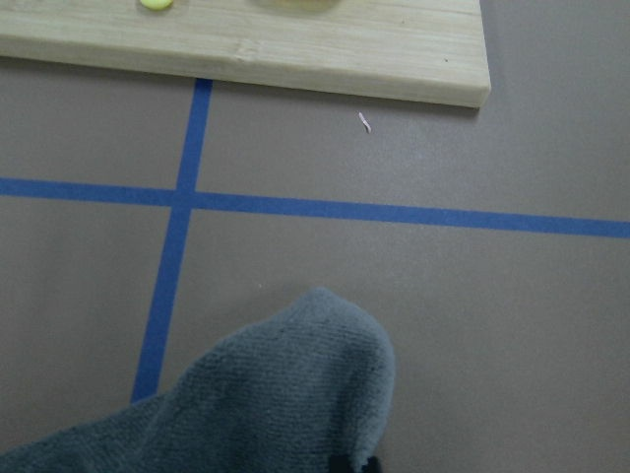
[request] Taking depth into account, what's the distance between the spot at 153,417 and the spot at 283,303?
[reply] Roughly 7.1 centimetres
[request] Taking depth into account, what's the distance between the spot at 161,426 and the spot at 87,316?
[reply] Roughly 6.3 centimetres
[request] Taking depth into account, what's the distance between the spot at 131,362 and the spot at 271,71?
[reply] Roughly 17.0 centimetres
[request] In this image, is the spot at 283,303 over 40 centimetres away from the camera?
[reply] No
